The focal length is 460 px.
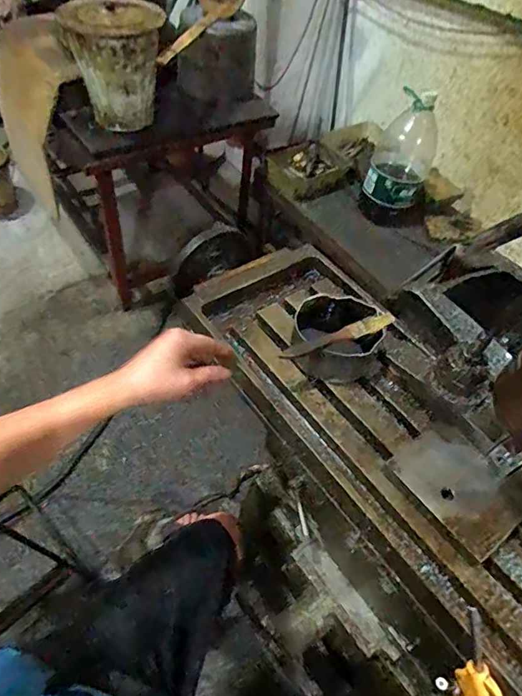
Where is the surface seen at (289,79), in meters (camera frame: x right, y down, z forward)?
(0.114, -1.105, 1.980)

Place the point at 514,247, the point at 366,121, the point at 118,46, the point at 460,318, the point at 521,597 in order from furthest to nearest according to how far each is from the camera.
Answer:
the point at 366,121 → the point at 514,247 → the point at 118,46 → the point at 460,318 → the point at 521,597

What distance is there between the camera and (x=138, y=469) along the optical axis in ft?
4.511

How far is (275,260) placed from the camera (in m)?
0.720

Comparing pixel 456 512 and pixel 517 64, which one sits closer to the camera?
pixel 456 512

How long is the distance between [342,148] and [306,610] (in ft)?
5.334

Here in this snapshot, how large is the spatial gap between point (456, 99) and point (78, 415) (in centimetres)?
171.2

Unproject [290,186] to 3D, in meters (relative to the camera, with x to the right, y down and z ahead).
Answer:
(0.103, -0.568, 1.672)

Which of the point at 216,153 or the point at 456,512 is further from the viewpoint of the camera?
the point at 216,153

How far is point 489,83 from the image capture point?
152.2cm

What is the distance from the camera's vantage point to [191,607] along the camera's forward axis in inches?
23.39

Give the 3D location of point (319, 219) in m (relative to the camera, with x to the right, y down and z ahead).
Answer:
(0.199, -0.440, 1.630)

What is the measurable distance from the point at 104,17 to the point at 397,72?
1098mm

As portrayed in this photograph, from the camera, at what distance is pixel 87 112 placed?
52.19 inches

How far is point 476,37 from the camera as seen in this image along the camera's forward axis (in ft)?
4.899

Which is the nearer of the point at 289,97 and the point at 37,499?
the point at 37,499

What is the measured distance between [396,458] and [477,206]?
1.459m

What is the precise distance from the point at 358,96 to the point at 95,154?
1168mm

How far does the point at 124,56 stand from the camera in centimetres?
113.8

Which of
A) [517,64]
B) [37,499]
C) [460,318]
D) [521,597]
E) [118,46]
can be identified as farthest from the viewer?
[517,64]

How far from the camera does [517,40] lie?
142.1 centimetres

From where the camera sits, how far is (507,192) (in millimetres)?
1609

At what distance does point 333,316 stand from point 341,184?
1.091 metres
